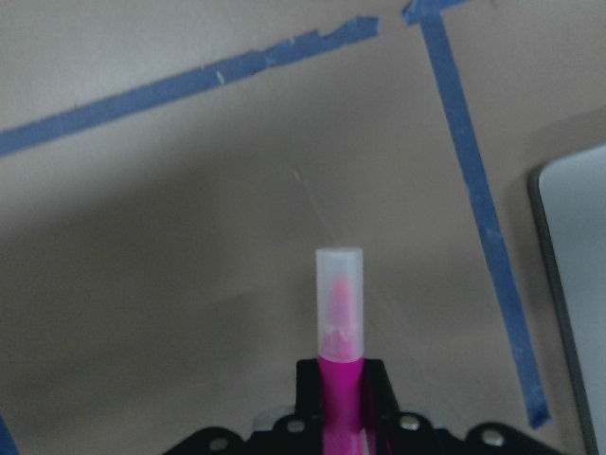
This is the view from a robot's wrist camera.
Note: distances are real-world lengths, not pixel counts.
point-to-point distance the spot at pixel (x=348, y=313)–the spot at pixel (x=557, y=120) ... 5.3 in.
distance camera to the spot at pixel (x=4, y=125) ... 7.2 in.
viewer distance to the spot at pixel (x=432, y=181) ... 7.7 in.
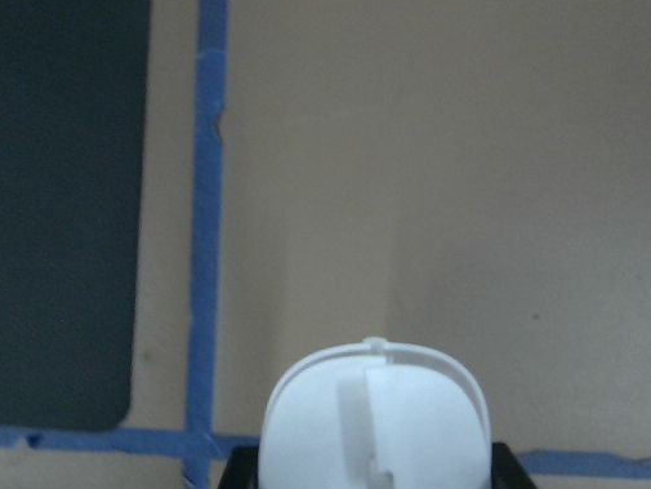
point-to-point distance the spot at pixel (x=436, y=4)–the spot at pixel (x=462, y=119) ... 1.6 in.
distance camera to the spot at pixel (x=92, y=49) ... 7.8 in.
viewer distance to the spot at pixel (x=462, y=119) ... 8.3 in.
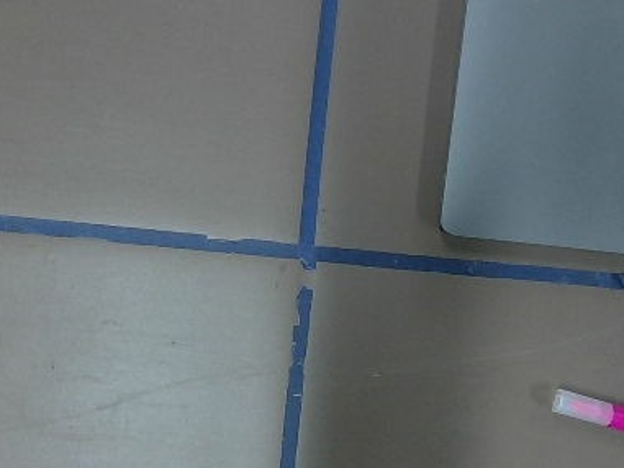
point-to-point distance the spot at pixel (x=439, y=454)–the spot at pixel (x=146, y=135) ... 10.8 in.
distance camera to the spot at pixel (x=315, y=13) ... 18.7 in.
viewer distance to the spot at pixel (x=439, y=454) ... 19.0 in.
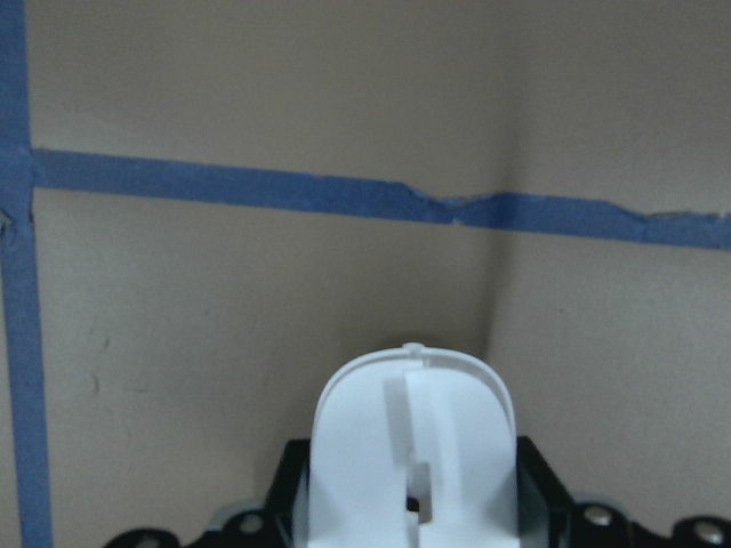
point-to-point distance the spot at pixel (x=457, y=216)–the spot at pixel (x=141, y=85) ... 3.5 in.
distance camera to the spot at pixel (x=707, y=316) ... 5.8 in.
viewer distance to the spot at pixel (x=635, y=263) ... 5.7 in.
